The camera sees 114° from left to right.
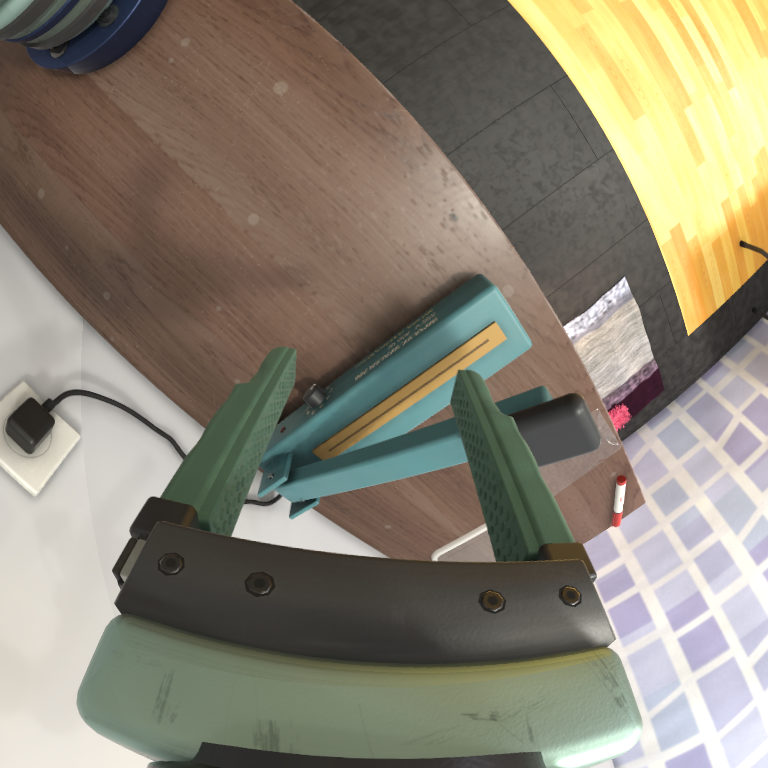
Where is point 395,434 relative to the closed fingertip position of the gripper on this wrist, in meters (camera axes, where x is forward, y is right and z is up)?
(0.234, 0.016, -0.056)

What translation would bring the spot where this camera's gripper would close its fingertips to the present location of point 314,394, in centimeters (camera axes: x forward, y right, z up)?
(22.7, -6.8, -1.4)

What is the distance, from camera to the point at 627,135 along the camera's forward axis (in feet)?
3.043

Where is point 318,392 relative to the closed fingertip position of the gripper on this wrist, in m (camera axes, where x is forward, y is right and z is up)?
(0.229, -0.064, -0.012)

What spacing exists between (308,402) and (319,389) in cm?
1.8

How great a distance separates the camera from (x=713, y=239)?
1.100 metres

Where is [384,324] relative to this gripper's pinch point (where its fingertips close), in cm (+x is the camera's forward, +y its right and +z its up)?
(23.4, 0.4, 5.9)

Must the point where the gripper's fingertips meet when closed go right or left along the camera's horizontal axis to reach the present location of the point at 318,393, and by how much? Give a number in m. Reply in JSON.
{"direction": "left", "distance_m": 0.064}

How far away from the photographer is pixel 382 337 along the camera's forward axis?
40.9 cm

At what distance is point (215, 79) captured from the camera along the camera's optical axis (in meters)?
0.261

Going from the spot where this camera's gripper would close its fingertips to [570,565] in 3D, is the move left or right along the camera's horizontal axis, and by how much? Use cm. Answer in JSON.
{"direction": "right", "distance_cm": 3.9}

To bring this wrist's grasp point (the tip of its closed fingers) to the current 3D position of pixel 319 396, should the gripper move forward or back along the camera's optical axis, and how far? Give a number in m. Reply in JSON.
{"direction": "forward", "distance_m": 0.229}

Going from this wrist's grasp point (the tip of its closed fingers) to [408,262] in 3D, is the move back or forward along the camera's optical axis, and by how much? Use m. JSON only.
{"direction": "forward", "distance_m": 0.201}

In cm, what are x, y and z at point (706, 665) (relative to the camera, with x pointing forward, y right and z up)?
(69.9, 105.9, -92.4)

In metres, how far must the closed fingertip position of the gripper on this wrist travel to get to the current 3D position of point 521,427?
0.102

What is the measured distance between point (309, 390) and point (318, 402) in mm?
18

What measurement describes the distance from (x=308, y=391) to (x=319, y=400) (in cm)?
1.8

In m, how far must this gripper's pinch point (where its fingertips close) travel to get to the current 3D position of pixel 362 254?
0.231

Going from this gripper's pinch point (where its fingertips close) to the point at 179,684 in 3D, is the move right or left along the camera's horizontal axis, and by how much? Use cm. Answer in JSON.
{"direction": "left", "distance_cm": 2.2}

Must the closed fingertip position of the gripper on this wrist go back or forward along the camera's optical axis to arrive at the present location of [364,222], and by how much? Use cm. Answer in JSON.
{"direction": "forward", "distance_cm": 17.9}
